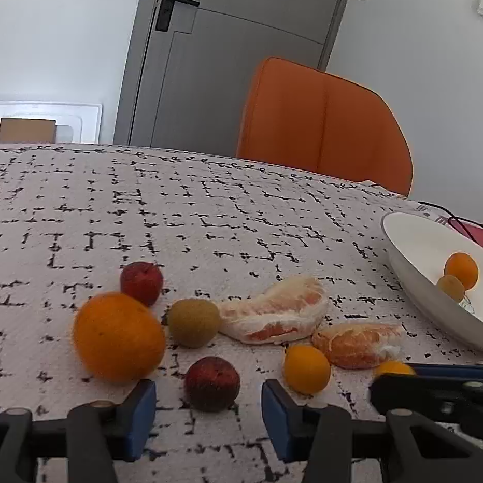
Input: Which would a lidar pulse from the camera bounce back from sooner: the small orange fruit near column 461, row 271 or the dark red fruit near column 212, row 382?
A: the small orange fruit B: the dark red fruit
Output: B: the dark red fruit
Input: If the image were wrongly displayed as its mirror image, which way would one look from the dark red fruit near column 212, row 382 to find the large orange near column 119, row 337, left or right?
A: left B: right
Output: B: right
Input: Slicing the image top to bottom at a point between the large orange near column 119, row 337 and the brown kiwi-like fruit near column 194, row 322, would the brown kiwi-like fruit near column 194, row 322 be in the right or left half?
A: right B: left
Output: A: right
